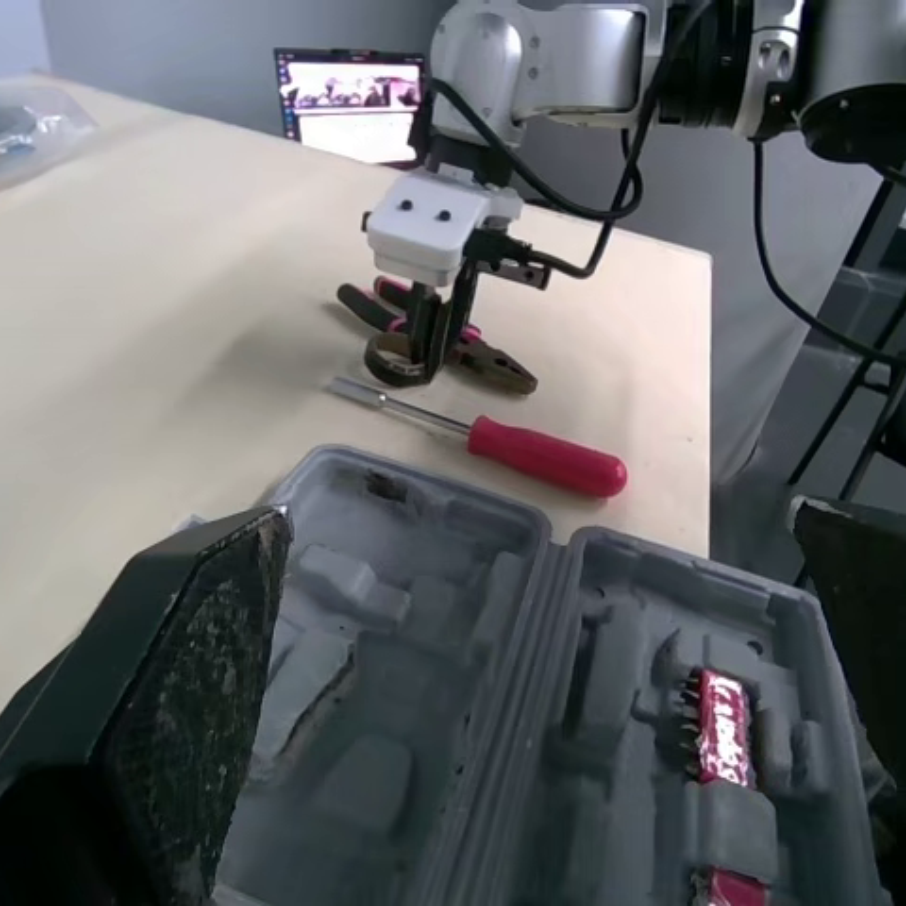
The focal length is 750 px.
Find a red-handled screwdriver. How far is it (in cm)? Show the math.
Location: (555, 461)
Endpoints: (328, 388), (625, 483)
Apparent span = √((625 - 328)² + (483 - 388)²) = 312 px
True span ≈ 16.9 cm
Distance from the camera = focal length · true span / apparent span = 750 · 16.9 / 312 = 40.6 cm
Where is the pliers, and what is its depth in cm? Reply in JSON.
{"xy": [384, 310], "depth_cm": 48.3}
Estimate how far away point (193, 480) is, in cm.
33.6
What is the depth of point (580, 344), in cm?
51.2
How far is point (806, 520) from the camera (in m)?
0.10
